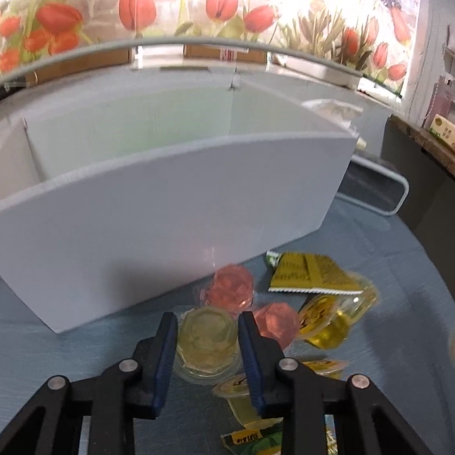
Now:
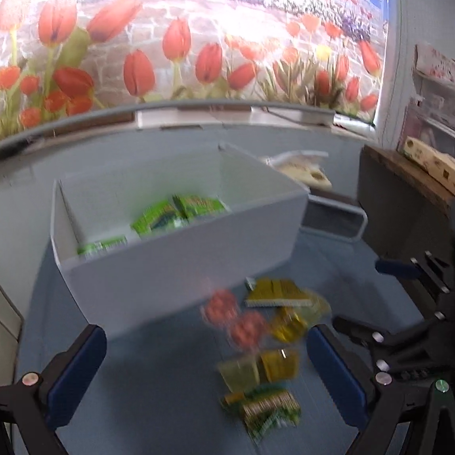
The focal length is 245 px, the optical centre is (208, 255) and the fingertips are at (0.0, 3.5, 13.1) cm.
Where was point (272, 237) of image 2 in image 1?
[307, 191]
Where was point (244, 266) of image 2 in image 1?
[265, 232]
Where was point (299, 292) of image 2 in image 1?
[340, 274]
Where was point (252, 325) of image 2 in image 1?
[275, 320]
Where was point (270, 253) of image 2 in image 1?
[301, 217]
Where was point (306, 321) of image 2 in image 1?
[350, 317]
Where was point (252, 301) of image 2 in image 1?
[276, 282]
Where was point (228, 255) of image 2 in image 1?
[244, 210]
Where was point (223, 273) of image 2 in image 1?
[235, 239]
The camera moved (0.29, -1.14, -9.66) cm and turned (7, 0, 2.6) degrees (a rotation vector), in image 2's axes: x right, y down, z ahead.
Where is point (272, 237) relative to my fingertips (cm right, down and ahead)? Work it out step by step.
In image 1: (307, 191)
Lens distortion: too large to triangulate
Depth by eye ≈ 29.2 cm
Right of the camera ≈ 7.9 cm
Down from the camera ≈ -2.3 cm
From the fingertips = (right, down, depth) - fingertips = (7.9, -2.3, 29.2) - (0.0, 3.5, 13.1) = (7.9, -5.8, 16.1) cm
Would closing now pinch that exact spot? no
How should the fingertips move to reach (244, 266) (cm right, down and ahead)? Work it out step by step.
In image 1: (265, 232)
Lens distortion: small
Corrected for the turn = (265, 232) rotated by (-7, 0, -2.6) degrees = (264, 259)
Shift in x = 264 - 244 = 20 px
Pixels from centre = 264 - 208 = 56 px
Depth = (focal length * move right - pixels from centre * move ahead) / shift = (245 * 0.29 - 56 * (-9.66)) / 20 = (71.05 - (-540.96)) / 20 = 612.01 / 20 = 30.6 cm
Right of the camera = (x - centre x) * depth / focal length = (244 - 208) * 30.6 / 245 = 4.5 cm
Down from the camera = (y - centre y) * depth / focal length = (266 - 255) * 30.6 / 245 = 1.4 cm
From the fingertips = (right, down, depth) - fingertips = (4.5, 1.4, 30.6) - (0.0, 3.5, 13.1) = (4.5, -2.1, 17.5) cm
Would closing now pinch that exact spot? no
